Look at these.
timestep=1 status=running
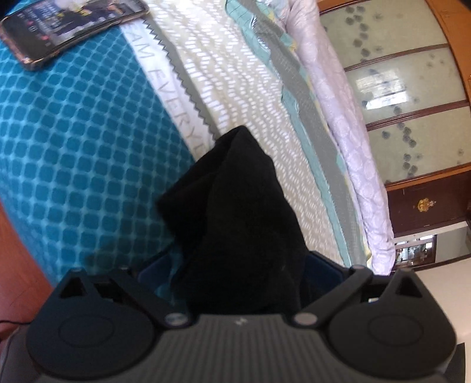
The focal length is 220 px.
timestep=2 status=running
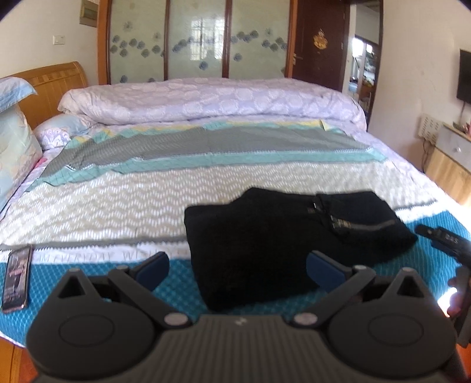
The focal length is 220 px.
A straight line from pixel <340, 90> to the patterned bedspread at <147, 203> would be 304.9 cm long.
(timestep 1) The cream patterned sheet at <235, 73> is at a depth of 28.1 cm.
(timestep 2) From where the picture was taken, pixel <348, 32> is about 196.4 cm away.
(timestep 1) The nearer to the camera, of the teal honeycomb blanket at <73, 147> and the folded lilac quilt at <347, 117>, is the teal honeycomb blanket.
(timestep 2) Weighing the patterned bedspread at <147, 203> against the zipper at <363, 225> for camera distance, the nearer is the zipper.
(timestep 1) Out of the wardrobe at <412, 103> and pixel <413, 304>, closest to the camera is pixel <413, 304>.
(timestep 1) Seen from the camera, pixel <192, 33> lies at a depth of 21.6 cm.
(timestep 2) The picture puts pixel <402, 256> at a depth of 33.7 cm.
